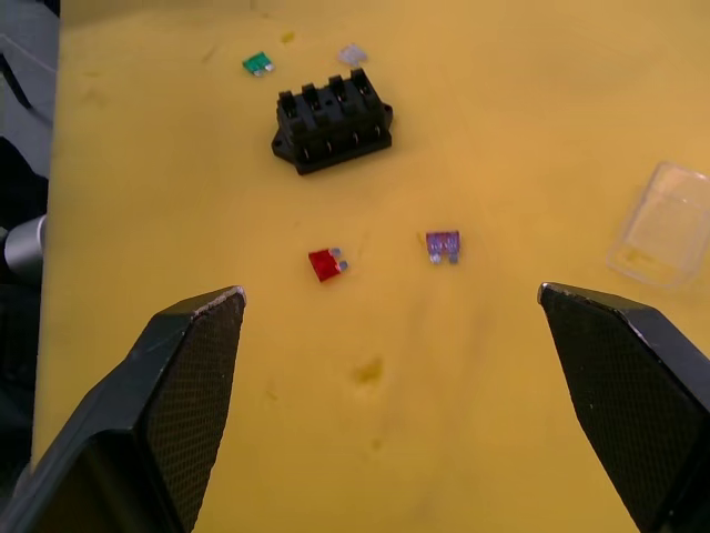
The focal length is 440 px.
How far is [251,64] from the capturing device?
327 mm

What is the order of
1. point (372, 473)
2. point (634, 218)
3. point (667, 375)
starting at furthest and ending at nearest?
point (634, 218)
point (372, 473)
point (667, 375)

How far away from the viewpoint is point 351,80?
27.4cm

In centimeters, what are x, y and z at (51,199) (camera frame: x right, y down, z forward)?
(-20.0, -4.3, 28.3)

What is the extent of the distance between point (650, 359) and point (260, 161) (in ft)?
0.84

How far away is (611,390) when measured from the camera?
0.250ft

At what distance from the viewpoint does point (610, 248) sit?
0.24 meters

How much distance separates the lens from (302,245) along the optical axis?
25.0 centimetres

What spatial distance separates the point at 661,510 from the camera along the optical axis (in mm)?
65

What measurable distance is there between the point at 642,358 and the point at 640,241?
206mm

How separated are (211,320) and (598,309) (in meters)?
0.07

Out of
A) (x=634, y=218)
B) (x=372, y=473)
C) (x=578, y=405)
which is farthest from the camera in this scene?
(x=634, y=218)

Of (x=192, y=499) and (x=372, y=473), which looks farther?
(x=372, y=473)

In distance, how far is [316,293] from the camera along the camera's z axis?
0.23 m

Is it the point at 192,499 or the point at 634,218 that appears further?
the point at 634,218

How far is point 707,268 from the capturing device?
228 mm

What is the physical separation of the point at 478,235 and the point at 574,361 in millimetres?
162

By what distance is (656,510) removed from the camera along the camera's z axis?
0.217ft

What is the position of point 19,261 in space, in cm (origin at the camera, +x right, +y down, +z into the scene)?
(-31.7, -0.2, 40.5)

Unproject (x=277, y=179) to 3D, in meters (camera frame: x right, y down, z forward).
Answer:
(-0.048, -0.054, 0.275)

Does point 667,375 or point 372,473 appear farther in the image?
point 372,473

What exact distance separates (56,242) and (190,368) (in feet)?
0.83

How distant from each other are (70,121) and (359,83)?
21.8 cm
